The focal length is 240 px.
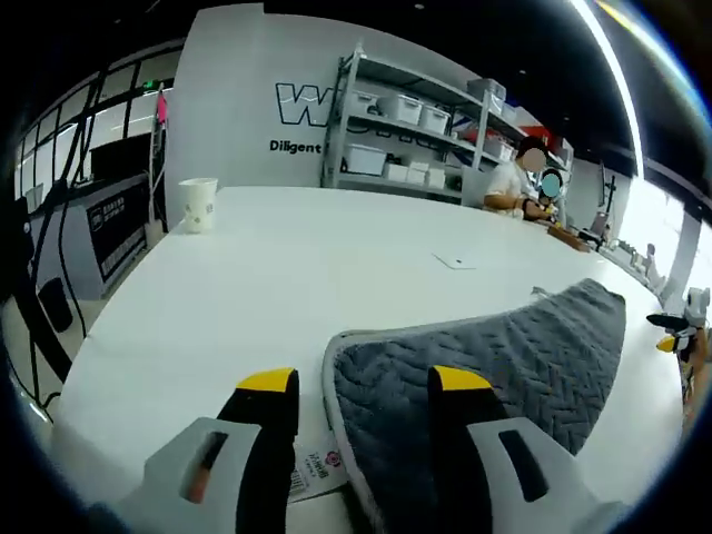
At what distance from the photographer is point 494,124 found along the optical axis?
2390 millimetres

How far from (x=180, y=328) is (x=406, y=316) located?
20.7 cm

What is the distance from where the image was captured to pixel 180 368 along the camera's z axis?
11.8 centimetres

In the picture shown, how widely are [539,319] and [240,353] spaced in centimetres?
31.7

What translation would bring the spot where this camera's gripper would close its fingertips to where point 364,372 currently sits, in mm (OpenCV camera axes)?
(5, 18, 18)

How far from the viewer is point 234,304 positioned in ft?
0.639

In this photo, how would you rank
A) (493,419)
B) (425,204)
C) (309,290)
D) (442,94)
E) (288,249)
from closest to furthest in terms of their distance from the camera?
(493,419) → (309,290) → (288,249) → (425,204) → (442,94)

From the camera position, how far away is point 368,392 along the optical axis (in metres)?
0.128

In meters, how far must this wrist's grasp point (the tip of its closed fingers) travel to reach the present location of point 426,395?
0.055

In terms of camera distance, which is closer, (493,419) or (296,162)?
(493,419)

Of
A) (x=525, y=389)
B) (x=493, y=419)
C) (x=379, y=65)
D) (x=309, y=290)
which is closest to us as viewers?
(x=493, y=419)

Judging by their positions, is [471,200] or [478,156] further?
[478,156]

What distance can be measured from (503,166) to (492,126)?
1982mm

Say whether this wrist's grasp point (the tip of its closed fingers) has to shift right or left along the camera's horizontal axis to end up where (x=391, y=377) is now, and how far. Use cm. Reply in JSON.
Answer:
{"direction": "right", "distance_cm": 2.3}

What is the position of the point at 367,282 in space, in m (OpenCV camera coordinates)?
(0.009, 0.018, 0.271)

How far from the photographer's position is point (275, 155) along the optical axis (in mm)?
2108

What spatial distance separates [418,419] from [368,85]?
280.5 centimetres

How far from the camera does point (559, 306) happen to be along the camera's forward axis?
26.3 centimetres

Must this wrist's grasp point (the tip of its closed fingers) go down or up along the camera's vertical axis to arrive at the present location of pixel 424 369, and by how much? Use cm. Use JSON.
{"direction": "down", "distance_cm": 2.2}

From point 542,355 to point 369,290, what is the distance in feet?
0.648

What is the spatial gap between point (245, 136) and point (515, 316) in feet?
8.187

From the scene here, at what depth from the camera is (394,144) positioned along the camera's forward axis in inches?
97.53

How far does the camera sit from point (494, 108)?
2026mm

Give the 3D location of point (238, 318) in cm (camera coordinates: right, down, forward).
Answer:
(-10.4, 4.5, 18.0)

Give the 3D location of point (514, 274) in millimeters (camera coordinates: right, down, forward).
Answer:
(285, 14, 368)

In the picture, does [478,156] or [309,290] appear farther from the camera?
[478,156]

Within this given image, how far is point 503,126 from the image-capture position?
2306 mm
